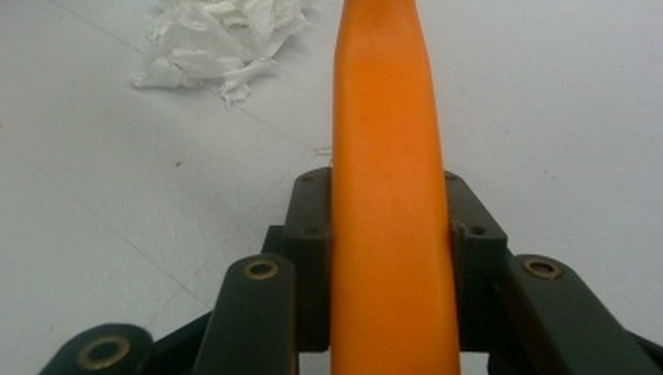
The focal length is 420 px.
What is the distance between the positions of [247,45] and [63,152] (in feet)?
0.384

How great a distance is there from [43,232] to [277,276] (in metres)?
0.184

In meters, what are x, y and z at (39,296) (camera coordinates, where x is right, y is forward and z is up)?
(-0.128, 0.186, -0.048)

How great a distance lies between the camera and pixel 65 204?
21.0cm

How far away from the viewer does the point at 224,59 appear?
244mm

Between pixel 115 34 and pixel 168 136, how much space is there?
0.103 metres

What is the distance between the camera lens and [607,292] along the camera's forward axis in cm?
18.3

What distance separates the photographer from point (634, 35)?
269 millimetres

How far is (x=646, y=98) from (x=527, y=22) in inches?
3.40

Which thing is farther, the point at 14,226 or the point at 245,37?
the point at 245,37

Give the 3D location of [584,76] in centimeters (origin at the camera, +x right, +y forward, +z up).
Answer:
(15.3, 25.0, 6.7)

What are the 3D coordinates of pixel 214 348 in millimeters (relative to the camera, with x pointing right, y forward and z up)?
(-15, 56, -21)

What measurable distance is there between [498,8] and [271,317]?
0.293m

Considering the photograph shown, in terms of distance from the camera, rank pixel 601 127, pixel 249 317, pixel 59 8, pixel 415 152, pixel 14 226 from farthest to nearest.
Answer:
pixel 59 8
pixel 601 127
pixel 14 226
pixel 415 152
pixel 249 317

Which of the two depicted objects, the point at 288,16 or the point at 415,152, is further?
the point at 288,16

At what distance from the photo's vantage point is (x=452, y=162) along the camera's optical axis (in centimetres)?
21.9

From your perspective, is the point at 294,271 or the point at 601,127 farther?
the point at 601,127

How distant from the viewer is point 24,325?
7.09 inches

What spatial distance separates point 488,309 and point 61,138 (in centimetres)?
24.0

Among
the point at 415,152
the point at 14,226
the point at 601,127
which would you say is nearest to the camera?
the point at 415,152

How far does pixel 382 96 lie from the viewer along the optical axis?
9.9 cm

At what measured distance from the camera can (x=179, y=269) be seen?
19.2 centimetres

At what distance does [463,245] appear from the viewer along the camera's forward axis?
0.077 m
